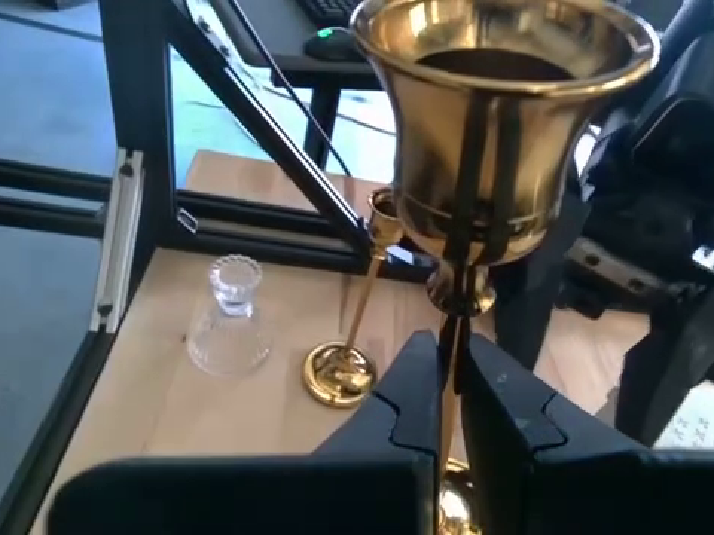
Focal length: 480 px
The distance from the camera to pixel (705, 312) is 6 in.
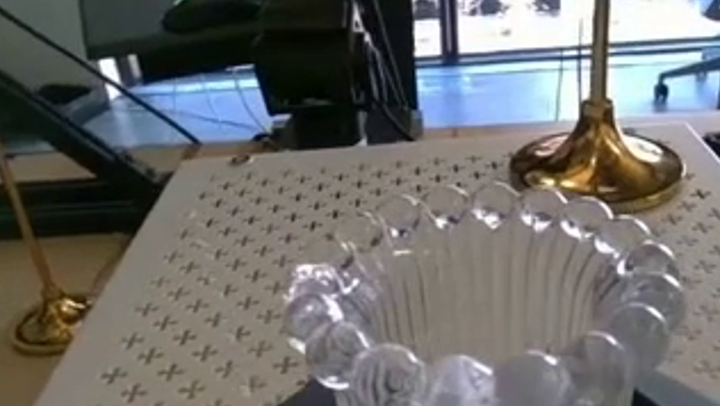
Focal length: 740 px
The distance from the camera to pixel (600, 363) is 3 in.
